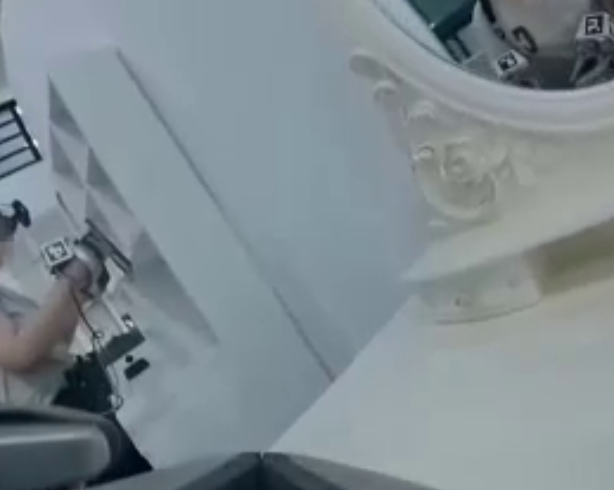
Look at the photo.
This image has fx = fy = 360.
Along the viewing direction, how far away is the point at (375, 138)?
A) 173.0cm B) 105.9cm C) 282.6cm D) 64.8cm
D)
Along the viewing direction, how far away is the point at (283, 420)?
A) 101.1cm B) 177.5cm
A)
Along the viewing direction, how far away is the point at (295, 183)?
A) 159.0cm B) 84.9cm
B)
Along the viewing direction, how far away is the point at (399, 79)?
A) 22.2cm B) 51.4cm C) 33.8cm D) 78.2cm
B)
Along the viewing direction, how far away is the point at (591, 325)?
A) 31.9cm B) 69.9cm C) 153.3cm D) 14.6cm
A)
